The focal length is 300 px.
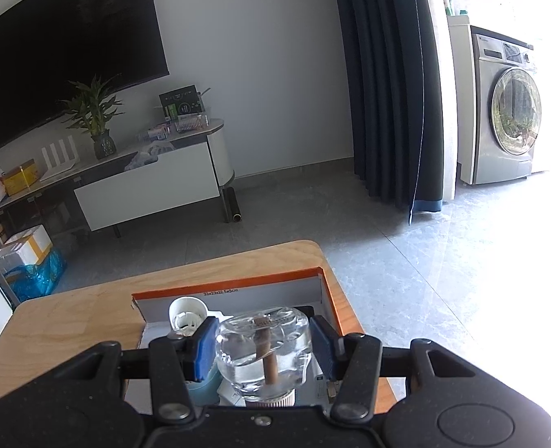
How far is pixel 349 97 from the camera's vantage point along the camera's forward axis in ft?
4.92

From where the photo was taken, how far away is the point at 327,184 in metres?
1.56

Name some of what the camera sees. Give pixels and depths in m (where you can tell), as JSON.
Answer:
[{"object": "dark curtain", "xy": [388, 86], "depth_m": 1.049}, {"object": "TV cabinet", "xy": [147, 192], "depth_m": 1.118}, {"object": "clear glass bottle", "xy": [264, 352]}, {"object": "washing machine", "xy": [505, 118], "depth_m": 1.151}]

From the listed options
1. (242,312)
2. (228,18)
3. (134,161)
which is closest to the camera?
(242,312)

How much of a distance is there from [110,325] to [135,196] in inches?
34.17

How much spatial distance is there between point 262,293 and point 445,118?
3.496 feet

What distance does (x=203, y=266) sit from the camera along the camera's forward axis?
437mm

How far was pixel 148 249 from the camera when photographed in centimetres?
127.5

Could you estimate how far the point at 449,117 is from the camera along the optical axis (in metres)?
1.01

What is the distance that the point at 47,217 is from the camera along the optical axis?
1.23m

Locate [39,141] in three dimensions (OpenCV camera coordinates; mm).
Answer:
(-1265, -485, 1242)

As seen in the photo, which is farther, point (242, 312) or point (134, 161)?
point (134, 161)

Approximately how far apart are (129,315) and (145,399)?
0.15 metres

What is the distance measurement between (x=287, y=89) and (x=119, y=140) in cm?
89.7

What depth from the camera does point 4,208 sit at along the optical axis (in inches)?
42.60

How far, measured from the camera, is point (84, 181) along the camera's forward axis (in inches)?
44.39

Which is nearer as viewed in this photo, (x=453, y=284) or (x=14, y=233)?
(x=453, y=284)

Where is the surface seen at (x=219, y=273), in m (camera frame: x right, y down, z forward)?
(-0.078, 0.068, 0.419)
